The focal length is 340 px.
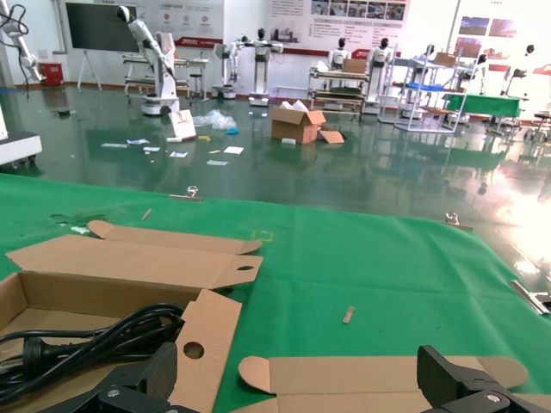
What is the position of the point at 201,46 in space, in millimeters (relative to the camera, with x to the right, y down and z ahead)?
(-1253, -2659, 5506)

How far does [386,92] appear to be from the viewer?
17.760 feet

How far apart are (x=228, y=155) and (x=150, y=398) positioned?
354.9 cm

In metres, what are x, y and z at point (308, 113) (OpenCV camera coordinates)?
(0.373, -1.139, 4.017)

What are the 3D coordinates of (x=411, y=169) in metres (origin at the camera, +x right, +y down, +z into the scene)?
(1.396, -0.402, 3.490)

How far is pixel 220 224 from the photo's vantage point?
66.2 cm

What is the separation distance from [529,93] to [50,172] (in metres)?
6.16

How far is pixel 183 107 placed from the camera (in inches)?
197.76

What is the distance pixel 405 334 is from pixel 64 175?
3049mm

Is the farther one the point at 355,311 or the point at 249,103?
the point at 249,103

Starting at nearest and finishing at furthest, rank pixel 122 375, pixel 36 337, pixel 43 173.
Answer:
pixel 122 375 < pixel 36 337 < pixel 43 173

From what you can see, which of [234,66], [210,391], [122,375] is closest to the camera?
[122,375]

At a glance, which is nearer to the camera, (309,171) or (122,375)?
(122,375)

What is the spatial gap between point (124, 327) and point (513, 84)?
6.16m

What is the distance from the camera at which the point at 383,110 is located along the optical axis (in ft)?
17.93

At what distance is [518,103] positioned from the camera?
4498 mm

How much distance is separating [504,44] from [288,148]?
148.06 inches

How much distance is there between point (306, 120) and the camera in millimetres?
4001

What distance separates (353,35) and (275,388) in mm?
5942

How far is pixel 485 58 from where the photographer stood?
15.530 feet

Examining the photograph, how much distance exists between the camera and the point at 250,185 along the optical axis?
2.91 metres

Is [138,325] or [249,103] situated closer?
[138,325]

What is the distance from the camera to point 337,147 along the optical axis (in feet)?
13.36
